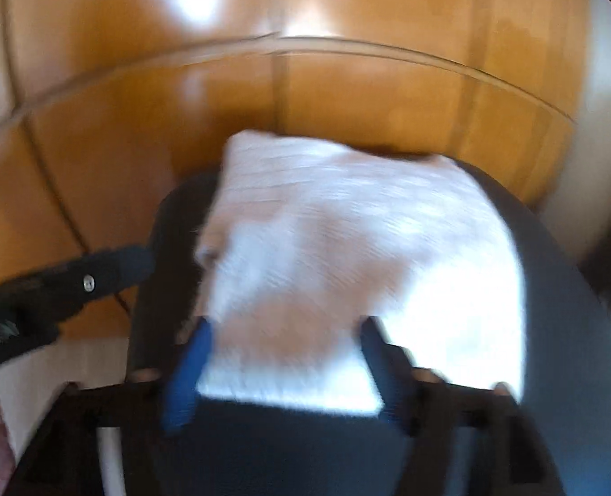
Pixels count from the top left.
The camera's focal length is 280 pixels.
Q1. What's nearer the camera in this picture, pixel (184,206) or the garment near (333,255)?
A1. the garment near (333,255)

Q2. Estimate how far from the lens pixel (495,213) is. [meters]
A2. approx. 0.189m

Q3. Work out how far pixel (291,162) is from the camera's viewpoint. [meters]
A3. approx. 0.199m

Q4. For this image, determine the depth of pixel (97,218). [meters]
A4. approx. 0.330m

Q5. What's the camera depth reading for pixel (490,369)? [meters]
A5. approx. 0.131m

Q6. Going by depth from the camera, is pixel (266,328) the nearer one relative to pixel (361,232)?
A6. yes

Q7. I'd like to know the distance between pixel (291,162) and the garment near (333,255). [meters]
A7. approx. 0.086m

